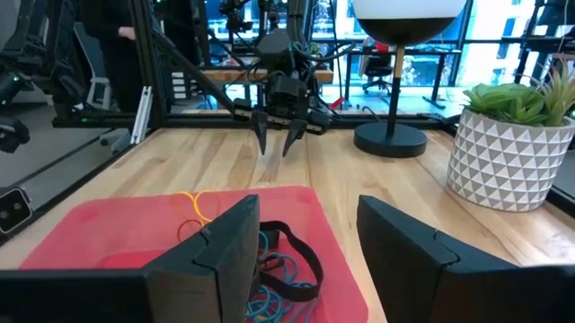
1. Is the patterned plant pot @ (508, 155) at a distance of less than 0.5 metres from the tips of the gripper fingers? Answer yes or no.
Yes
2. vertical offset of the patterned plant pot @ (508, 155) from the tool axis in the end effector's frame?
Down: 0.070 metres
